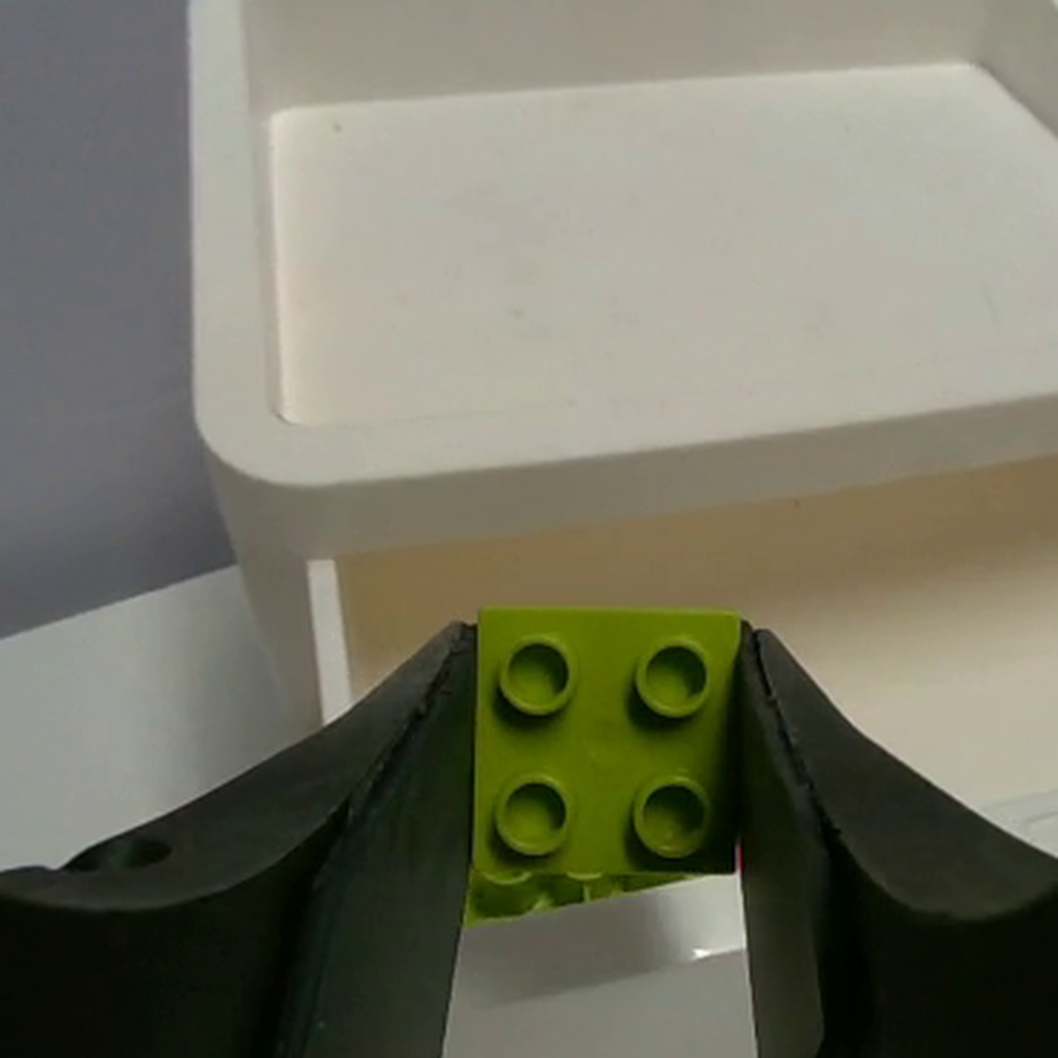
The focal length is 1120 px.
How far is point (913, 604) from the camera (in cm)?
30.2
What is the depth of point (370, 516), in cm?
22.0
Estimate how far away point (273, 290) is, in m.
0.267
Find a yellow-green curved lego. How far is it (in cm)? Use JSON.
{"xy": [604, 750], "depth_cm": 13.5}
